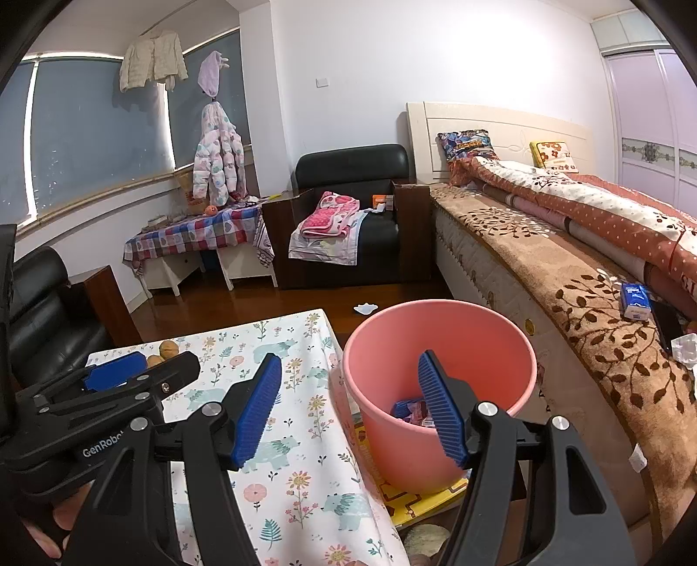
From the camera's point of view, is point [156, 307] more than 4000 mm away?
no

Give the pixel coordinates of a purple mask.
no purple mask visible

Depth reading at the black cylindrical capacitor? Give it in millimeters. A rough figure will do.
not in the image

